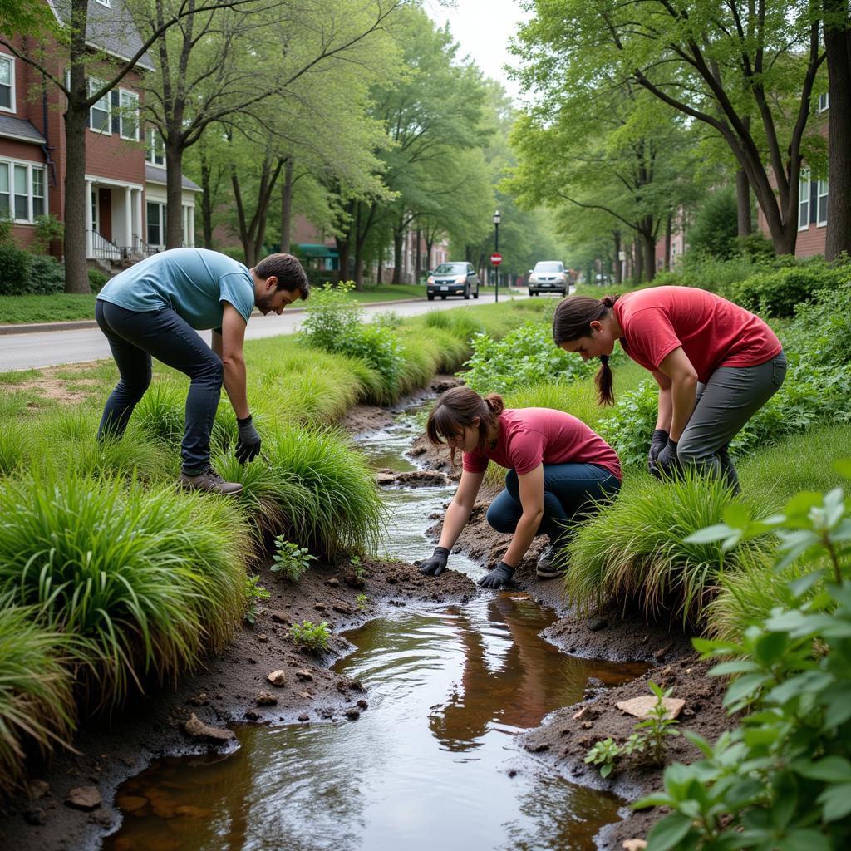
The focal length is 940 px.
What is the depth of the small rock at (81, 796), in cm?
318.0
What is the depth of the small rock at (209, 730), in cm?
379.9
